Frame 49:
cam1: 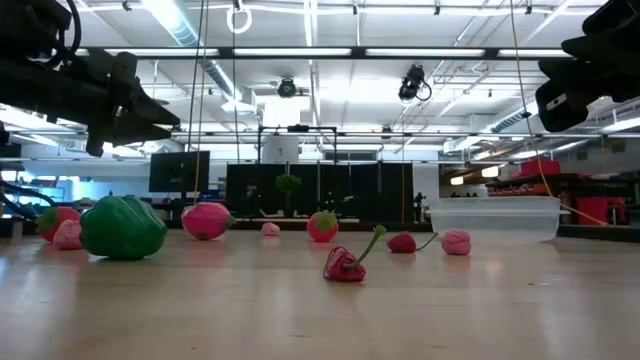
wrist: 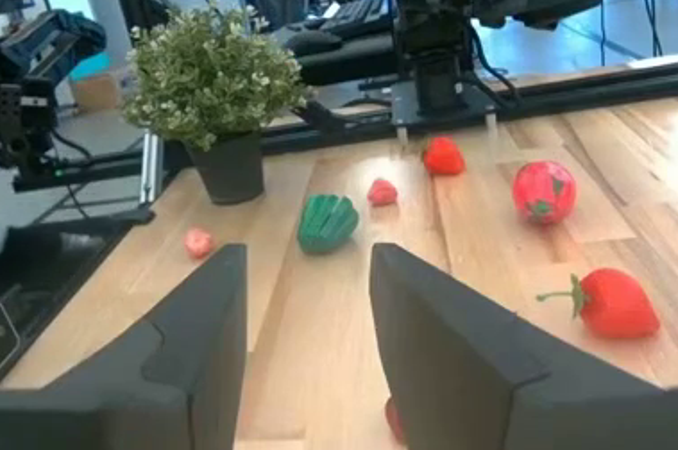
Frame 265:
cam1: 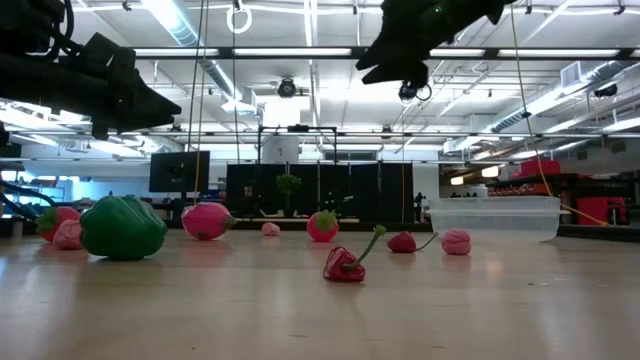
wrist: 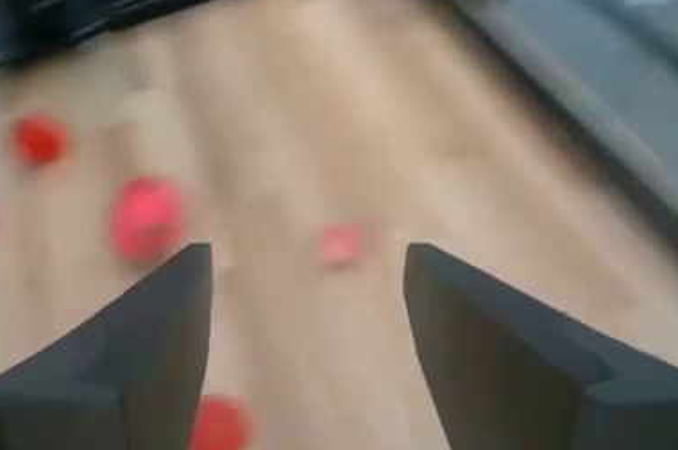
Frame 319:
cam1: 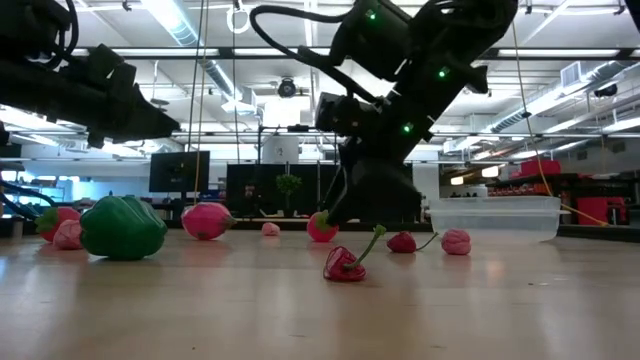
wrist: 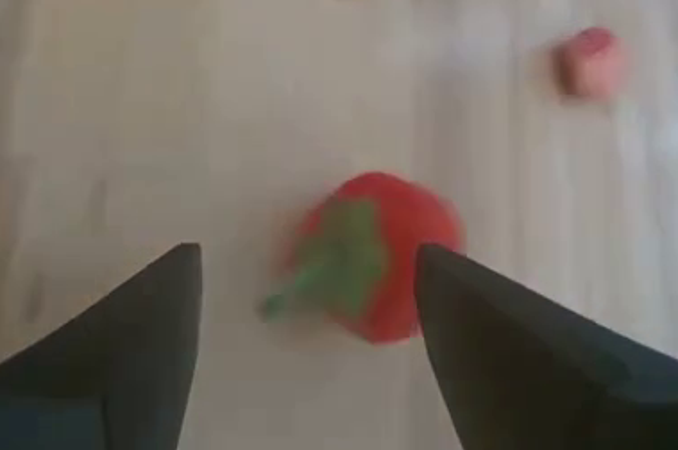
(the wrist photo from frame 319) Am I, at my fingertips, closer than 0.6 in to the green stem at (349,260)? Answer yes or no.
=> No.
